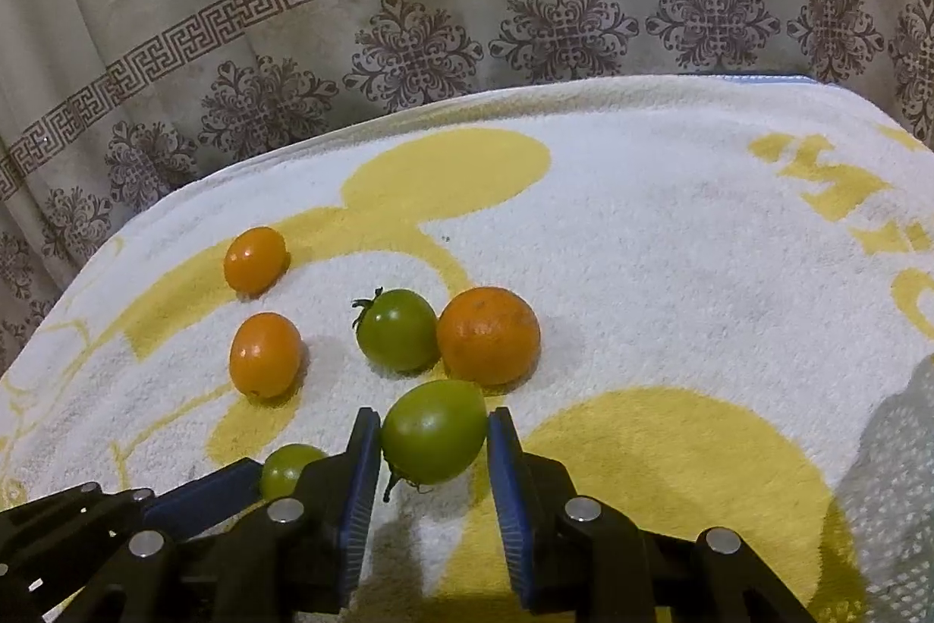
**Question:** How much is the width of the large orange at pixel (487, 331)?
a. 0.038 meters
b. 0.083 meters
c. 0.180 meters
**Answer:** a

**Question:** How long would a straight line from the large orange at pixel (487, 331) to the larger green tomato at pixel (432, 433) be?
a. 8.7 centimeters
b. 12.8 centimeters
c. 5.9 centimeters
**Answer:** c

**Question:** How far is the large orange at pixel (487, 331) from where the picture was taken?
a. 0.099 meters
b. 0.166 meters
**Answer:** b

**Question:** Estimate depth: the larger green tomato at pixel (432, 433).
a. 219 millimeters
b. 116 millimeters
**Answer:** b

